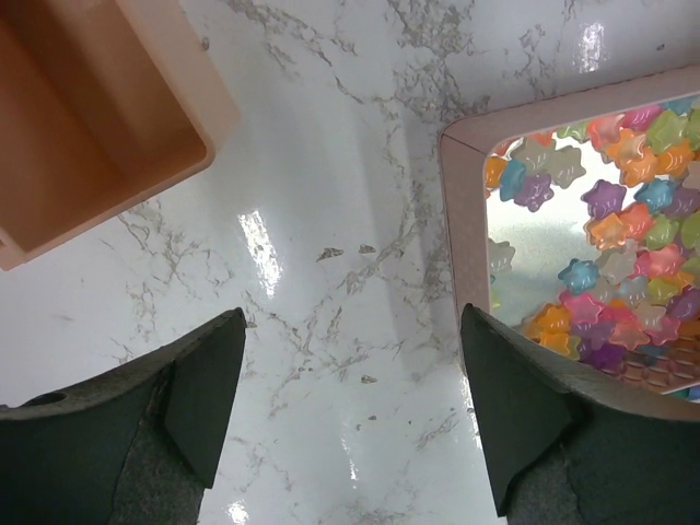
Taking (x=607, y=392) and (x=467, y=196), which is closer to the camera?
(x=607, y=392)

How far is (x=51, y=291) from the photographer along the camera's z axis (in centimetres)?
21.6

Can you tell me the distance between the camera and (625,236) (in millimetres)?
246

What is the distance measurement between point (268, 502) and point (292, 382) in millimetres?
112

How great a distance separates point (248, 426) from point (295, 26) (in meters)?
0.229

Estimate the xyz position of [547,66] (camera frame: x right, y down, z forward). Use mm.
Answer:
(93, -96, 207)

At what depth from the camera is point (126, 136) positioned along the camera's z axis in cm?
18.8

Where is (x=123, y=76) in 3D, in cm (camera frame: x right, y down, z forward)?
(-9.8, -7.9, 17.9)

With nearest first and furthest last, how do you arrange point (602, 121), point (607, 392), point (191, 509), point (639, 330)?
point (607, 392) → point (191, 509) → point (602, 121) → point (639, 330)

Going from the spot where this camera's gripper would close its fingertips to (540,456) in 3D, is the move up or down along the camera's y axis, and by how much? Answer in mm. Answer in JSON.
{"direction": "down", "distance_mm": 20}

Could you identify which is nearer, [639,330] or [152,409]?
[152,409]

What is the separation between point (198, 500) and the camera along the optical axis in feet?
0.346

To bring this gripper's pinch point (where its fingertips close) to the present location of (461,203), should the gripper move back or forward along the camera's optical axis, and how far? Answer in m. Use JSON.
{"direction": "forward", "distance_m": 0.055}

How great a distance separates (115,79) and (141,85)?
1.0 cm

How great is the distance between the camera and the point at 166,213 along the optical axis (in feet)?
0.683

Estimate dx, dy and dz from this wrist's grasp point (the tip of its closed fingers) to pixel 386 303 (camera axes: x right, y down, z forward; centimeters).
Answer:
(1.9, 0.4, 10.1)

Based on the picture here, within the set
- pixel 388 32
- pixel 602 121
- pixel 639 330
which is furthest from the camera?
pixel 639 330

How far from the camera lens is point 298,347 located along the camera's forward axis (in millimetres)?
254

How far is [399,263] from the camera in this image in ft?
0.789

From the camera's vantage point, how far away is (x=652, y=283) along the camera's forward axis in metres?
0.258

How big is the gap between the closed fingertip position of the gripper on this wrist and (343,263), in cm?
8.8

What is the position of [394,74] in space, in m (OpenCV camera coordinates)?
(0.018, -0.087, 0.198)

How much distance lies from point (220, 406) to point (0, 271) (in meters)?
0.165

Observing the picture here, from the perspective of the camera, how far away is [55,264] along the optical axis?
0.690 ft

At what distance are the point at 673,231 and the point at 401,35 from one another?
0.629ft

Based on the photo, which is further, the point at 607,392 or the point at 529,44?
the point at 529,44

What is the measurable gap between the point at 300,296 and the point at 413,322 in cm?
7.1
